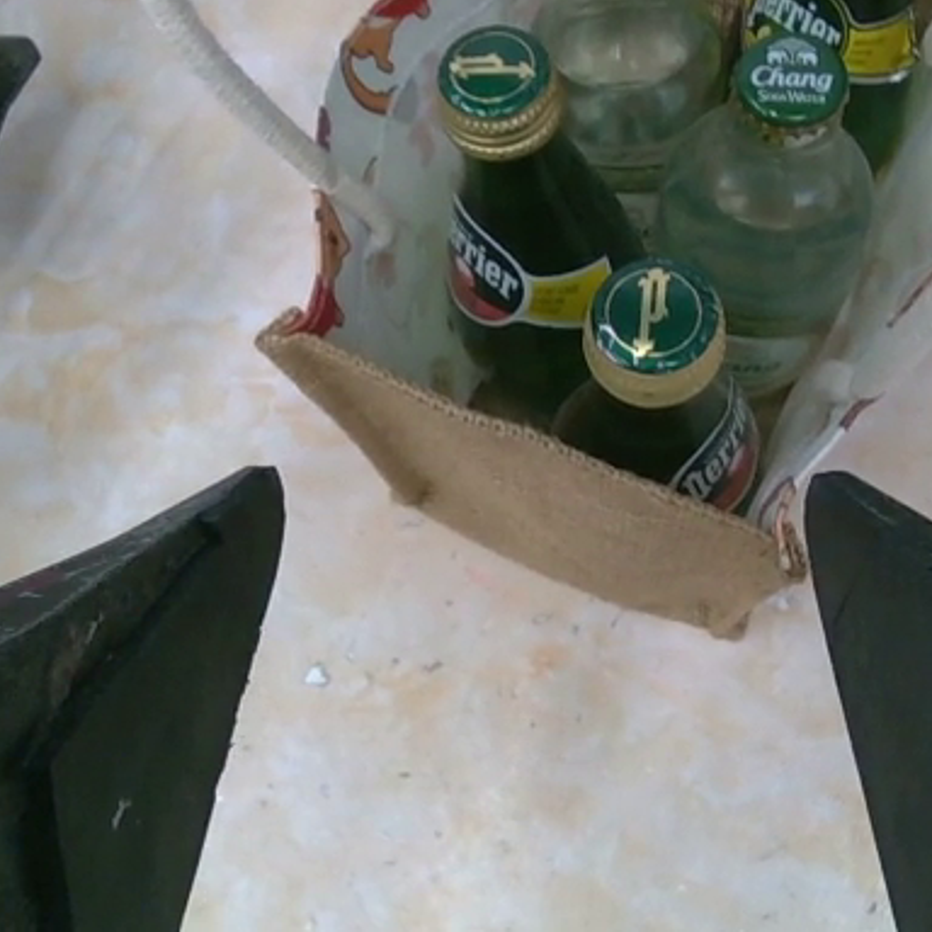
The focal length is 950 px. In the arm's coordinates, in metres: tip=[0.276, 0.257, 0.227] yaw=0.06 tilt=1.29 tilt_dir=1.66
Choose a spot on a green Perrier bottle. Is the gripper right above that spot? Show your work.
Green Perrier bottle: at (537, 229)
Spot straight below the gripper: (601, 650)
Error right in the image ≈ -0.010 m
Error up in the image ≈ 0.088 m
Image right, in the arm's axes = (cos(yaw), sin(yaw)) = (cos(0.06), sin(0.06)) = (0.998, 0.060)
Image up, in the arm's axes = (-sin(yaw), cos(yaw)) = (-0.060, 0.998)
Move = error right · image right + error up · image up = -0.010 · (0.998, 0.060) + 0.088 · (-0.060, 0.998) = (-0.015, 0.087) m
New position = tip + move = (0.276, 0.257) + (-0.015, 0.087) = (0.261, 0.344) m
Length of the move = √((-0.015)² + 0.087²) = 0.088 m
Lined up (within 0.02 m)? 0.088 ≥ 0.02, so no
